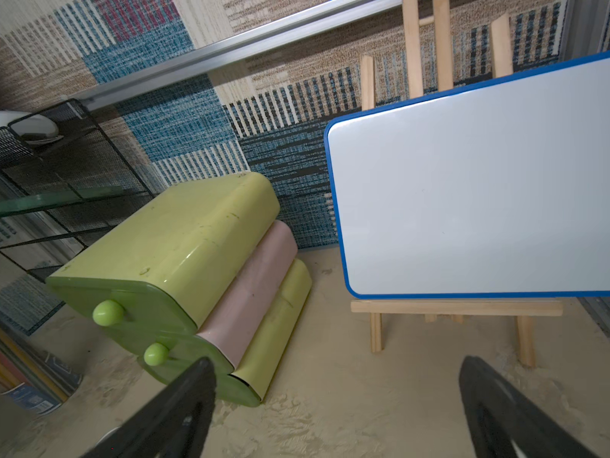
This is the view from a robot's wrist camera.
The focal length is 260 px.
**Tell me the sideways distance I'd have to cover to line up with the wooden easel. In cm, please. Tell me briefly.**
Roughly 19.2 cm right for the wooden easel.

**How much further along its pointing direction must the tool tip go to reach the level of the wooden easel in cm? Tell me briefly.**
About 14.6 cm, forward only.

